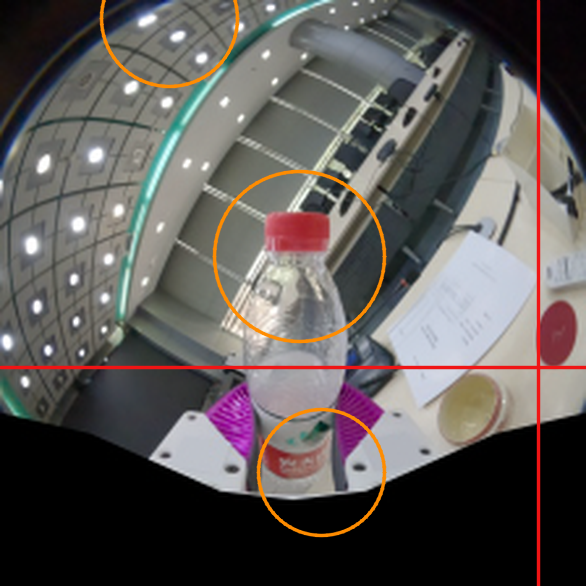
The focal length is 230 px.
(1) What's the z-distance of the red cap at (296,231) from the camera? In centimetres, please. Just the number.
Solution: 9
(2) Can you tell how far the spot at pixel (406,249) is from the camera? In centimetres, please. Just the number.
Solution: 176
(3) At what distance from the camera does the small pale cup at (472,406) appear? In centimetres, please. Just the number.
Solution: 15
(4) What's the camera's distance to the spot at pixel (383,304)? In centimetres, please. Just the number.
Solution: 201
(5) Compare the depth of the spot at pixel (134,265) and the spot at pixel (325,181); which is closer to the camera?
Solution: spot at pixel (134,265)
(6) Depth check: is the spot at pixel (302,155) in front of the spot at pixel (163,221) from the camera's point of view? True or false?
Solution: False.
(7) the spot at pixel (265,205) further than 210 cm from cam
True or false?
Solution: True.
